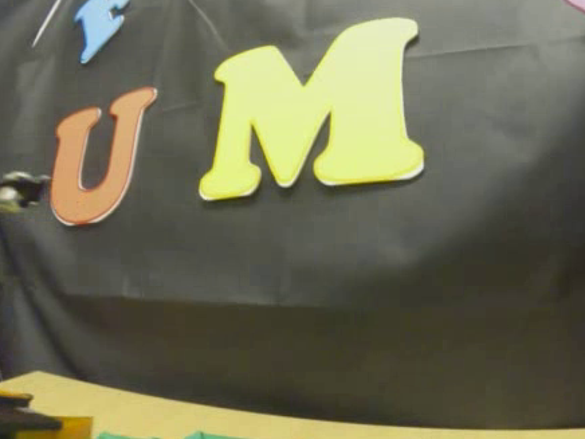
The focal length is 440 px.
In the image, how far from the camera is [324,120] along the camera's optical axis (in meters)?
0.59

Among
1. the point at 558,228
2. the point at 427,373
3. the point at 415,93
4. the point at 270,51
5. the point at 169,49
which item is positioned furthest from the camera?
the point at 169,49

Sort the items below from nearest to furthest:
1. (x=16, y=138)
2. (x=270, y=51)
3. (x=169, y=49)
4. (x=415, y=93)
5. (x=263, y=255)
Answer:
(x=415, y=93)
(x=263, y=255)
(x=270, y=51)
(x=169, y=49)
(x=16, y=138)

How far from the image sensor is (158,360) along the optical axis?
2.195 feet

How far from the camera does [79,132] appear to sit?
861 millimetres

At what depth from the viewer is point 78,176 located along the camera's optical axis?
0.83 metres

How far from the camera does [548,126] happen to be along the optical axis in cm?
43.1

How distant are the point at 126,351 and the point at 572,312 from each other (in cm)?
70.9

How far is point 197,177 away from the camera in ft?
2.25

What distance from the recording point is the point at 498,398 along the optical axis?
450mm

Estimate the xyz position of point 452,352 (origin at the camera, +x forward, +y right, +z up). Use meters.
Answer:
(0.475, 0.196, -0.181)

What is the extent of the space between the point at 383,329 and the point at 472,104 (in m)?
0.35

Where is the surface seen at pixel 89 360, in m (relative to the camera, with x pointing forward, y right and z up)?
(0.749, -0.419, -0.290)

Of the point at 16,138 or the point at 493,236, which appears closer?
the point at 493,236

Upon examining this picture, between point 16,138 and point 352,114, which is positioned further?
point 16,138

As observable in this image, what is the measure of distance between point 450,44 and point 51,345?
97.5 cm

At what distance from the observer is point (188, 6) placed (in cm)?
80.7

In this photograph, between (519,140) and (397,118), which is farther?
(397,118)

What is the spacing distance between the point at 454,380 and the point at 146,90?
796mm

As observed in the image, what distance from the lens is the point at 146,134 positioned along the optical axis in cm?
76.5

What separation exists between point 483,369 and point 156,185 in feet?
1.99

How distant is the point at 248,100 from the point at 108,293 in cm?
44.9

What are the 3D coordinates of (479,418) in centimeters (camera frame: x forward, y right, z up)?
(46.0, 24.0, -28.6)
